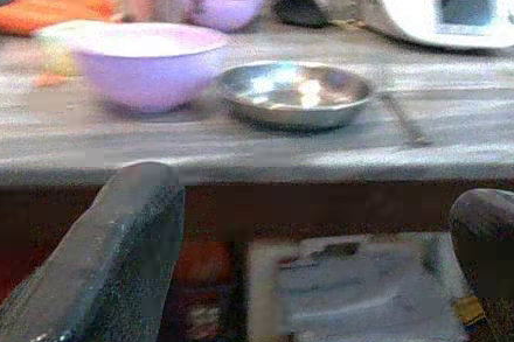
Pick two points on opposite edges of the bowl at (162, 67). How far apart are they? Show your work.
Physical size ≈ 12.9 cm
Edge pixels: (77, 67), (222, 67)
Apparent size = 222 - 77 = 145 px
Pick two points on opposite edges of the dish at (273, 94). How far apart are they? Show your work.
Physical size ≈ 13.5 cm
Edge pixels: (220, 90), (367, 102)
Apparent size = sqrt((367 - 220)^2 + (102 - 90)^2) = 147 px
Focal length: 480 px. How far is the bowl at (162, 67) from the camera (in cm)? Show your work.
Distance = focal length * physical size / apparent size = 480 * 12.9 / 145 = 42.7 cm
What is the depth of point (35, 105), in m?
0.451
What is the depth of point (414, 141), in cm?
42.4
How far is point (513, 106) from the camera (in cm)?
53.4
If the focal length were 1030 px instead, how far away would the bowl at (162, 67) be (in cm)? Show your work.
Distance = focal length * physical size / apparent size = 1030 * 12.9 / 145 = 91.6 cm
